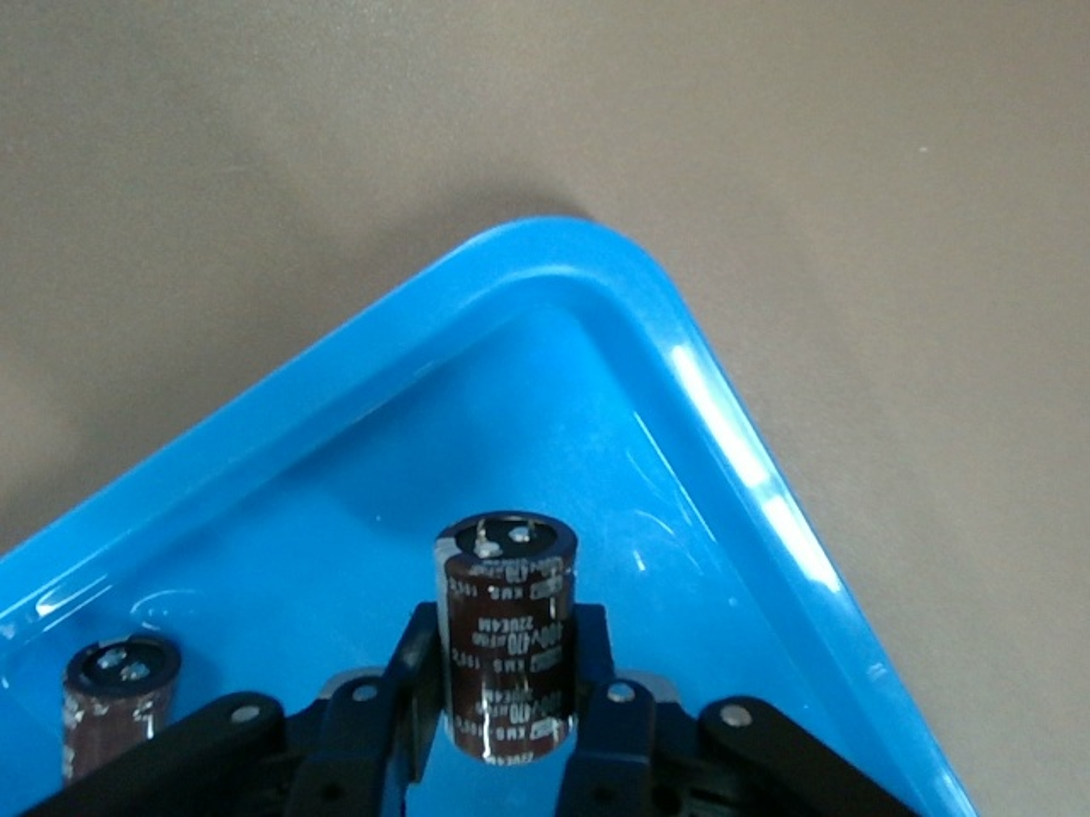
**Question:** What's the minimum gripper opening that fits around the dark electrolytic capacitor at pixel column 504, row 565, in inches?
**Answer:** 1.0 in

